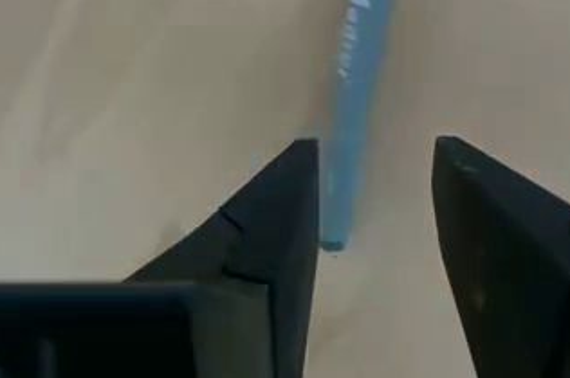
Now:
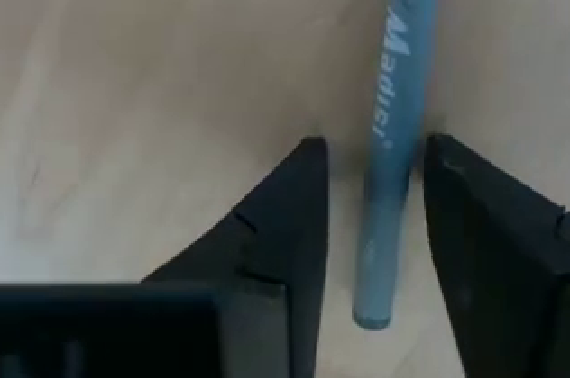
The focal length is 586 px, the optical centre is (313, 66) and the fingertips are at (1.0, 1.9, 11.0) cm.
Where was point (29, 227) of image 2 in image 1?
[47, 145]
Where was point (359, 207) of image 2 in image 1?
[324, 141]
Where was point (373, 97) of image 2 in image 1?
[339, 45]
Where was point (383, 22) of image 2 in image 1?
out of view
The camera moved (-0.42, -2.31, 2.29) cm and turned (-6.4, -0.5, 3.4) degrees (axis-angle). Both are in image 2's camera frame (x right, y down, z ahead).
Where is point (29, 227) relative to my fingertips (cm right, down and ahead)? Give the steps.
Match in image 1: (47, 145)
Lens distortion: small
Corrected for the turn = (47, 145) rotated by (6.4, 0.5, -3.4) degrees = (59, 94)
Shift in y = 94 − 227 = -133 px
Pixels from centre = 94 − 66 = 28 px
Depth = (focal length × move down − pixels from centre × move ahead) ÷ shift = (586 × (-2.31) − 28 × 2.29) ÷ (-133) = (-1353.66 − 64.12) ÷ (-133) = -1417.78 ÷ (-133) = 10.7 cm
Right of the camera = (x − centre x) × depth ÷ focal length = (29 − 313) × 10.7 ÷ 586 = -5.2 cm
Down from the camera = (y − centre y) × depth ÷ focal length = (227 − 66) × 10.7 ÷ 586 = 2.9 cm
From the fingertips = (right, down, depth) − fingertips = (-5.2, 2.9, 10.7) − (1.0, 1.9, 11.0) = (-6.2, 1.0, -0.3) cm
Between the fingers? no
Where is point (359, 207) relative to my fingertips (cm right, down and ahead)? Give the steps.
Match in image 1: (324, 141)
Lens distortion: small
Corrected for the turn = (324, 141) rotated by (6.4, 0.5, -3.4) degrees = (331, 74)
Shift in y = 74 − 207 = -133 px
Pixels from centre = 74 − 66 = 8 px
Depth = (focal length × move down − pixels from centre × move ahead) ÷ shift = (586 × (-2.31) − 8 × 2.29) ÷ (-133) = (-1353.66 − 18.32) ÷ (-133) = -1371.98 ÷ (-133) = 10.3 cm
Right of the camera = (x − centre x) × depth ÷ focal length = (359 − 313) × 10.3 ÷ 586 = 0.8 cm
Down from the camera = (y − centre y) × depth ÷ focal length = (207 − 66) × 10.3 ÷ 586 = 2.5 cm
From the fingertips = (right, down, depth) − fingertips = (0.8, 2.5, 10.3) − (1.0, 1.9, 11.0) = (-0.2, 0.6, -0.7) cm
Between the fingers? yes
